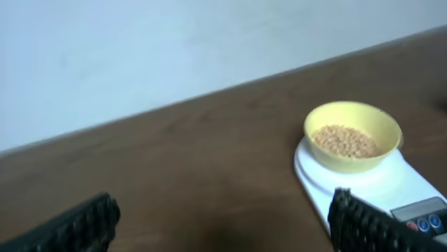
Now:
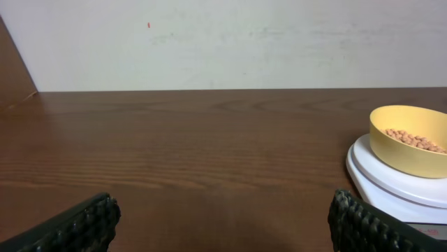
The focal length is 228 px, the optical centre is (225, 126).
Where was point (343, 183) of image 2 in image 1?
[295, 190]
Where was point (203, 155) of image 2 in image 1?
[163, 196]
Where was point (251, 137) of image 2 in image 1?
[205, 161]
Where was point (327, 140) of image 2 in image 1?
[276, 144]
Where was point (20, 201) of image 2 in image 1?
out of view
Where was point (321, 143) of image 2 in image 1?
[271, 150]
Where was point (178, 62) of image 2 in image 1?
[113, 89]
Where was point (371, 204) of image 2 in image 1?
[319, 212]
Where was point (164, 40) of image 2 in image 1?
[90, 71]
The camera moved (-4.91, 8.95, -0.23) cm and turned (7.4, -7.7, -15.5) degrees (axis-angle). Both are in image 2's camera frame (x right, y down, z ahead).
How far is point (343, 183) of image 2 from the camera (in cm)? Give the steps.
Match in image 1: (295, 190)
Lens distortion: small
Without the rotation = (295, 190) rotated by (-7.4, 7.7, 15.5) degrees = (308, 250)
Disparity in y = 250 − 183 = 67 px
Pixels from centre = 250 − 126 = 124 px
Depth = (focal length × move down − pixels from centre × move ahead) / disparity = (228 × 8.95 − 124 × (-0.23)) / 67 = (2040.6 − (-28.52)) / 67 = 2069.12 / 67 = 30.9 cm
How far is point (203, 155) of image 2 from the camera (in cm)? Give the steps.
Match in image 1: (163, 196)
Lens distortion: small
Without the rotation = (163, 196) rotated by (-7.4, 7.7, 15.5) degrees = (172, 211)
Disparity in y = 211 − 155 = 56 px
Pixels from centre = 211 − 126 = 85 px
Depth = (focal length × move down − pixels from centre × move ahead) / disparity = (228 × 8.95 − 85 × (-0.23)) / 56 = (2040.6 − (-19.55)) / 56 = 2060.15 / 56 = 36.8 cm
